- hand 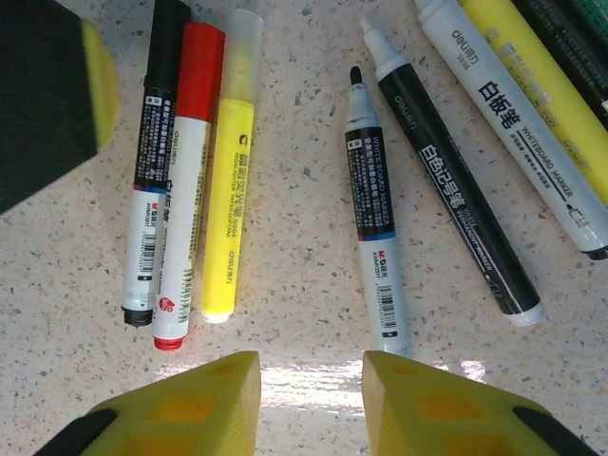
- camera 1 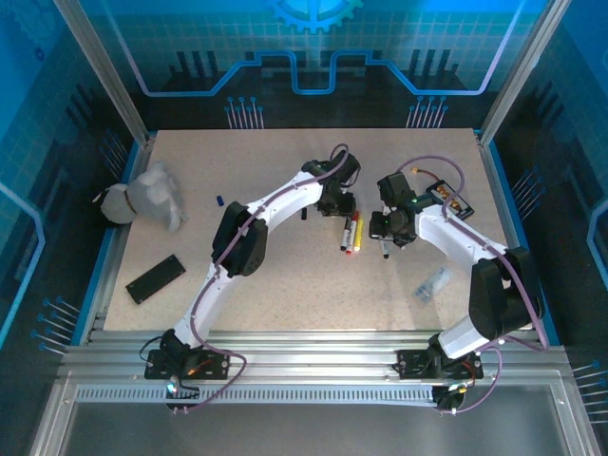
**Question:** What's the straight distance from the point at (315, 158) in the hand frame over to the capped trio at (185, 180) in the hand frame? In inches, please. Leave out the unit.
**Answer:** 2.3

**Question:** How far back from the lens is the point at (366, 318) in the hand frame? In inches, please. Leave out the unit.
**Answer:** 6.6

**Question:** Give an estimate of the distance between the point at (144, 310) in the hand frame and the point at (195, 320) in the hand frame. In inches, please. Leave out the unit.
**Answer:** 1.0

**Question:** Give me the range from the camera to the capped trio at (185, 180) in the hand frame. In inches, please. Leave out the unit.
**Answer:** 6.3

